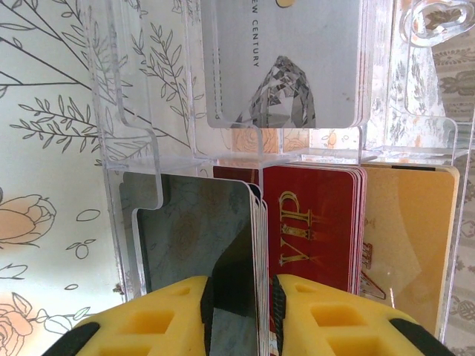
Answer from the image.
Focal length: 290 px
### From the camera's view, a person staring at the orange-tan card at (407, 237) hears 'look at the pale grey card at (289, 67)'. Which way do they turn, left or right?
left

### Should the camera swing left or right to carry the orange-tan card at (407, 237) away from the centre of the view?
left

